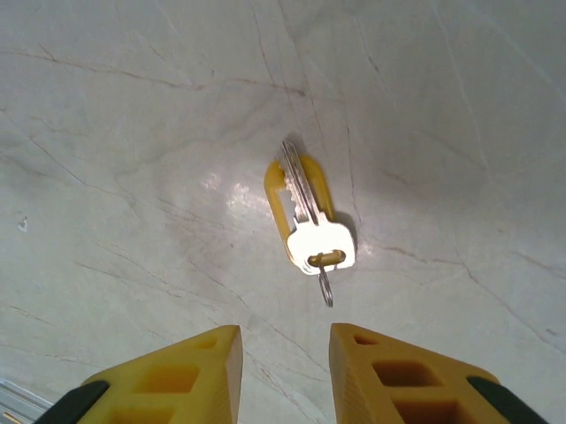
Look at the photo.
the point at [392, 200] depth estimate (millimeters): 121
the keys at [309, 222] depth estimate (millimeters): 130
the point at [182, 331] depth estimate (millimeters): 182
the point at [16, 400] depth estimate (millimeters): 273
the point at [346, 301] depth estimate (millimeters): 145
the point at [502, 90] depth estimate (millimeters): 98
